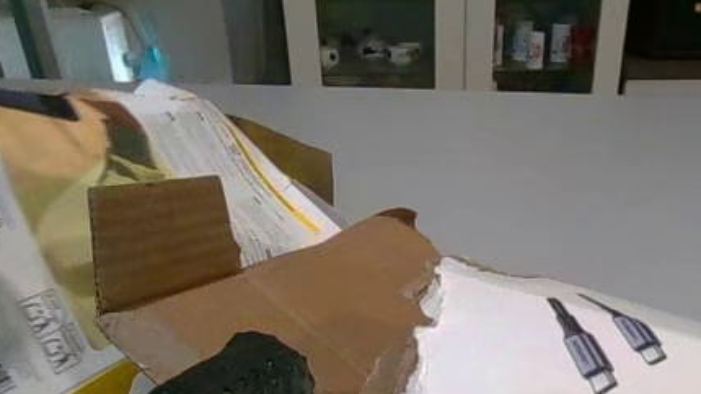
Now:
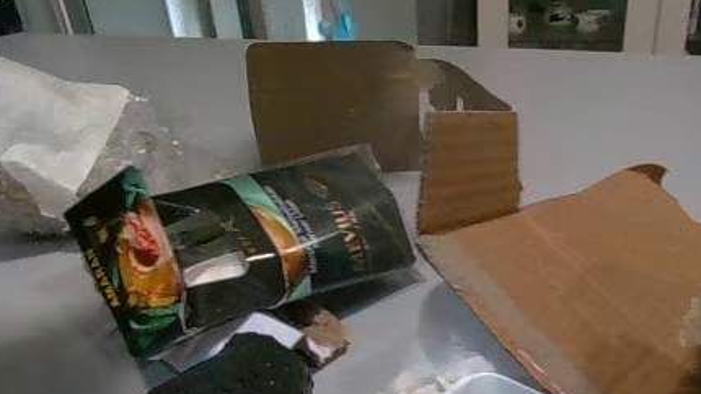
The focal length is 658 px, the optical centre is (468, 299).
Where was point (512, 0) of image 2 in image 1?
[323, 34]
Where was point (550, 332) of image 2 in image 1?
out of view
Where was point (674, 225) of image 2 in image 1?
[416, 271]
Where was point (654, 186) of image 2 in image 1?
[406, 229]
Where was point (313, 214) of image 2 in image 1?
hidden
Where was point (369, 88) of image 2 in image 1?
hidden
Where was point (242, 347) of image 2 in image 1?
on the gripper
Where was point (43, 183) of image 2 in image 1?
out of view
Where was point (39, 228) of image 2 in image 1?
out of view
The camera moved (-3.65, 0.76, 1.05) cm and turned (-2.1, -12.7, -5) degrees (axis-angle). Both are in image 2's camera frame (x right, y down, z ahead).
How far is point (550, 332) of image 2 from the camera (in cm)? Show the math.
Same point in image 1: out of view, so can't triangulate
Estimated depth ≈ 15.6 cm
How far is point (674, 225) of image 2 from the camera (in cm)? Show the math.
Same point in image 1: (416, 271)
Lens distortion: small
Without the rotation = (416, 271) rotated by (2.1, 12.7, 5) degrees = (566, 248)
Parallax in x = 566 − 674 = -108 px
Pixels from centre = 566 − 468 = 98 px
Depth = (focal length × move right − pixels from centre × move ahead) ÷ parallax = (658 × (-3.65) − 98 × 1.05) ÷ (-108) = (-2401.7 − 102.9) ÷ (-108) = -2504.6 ÷ (-108) = 23.2 cm
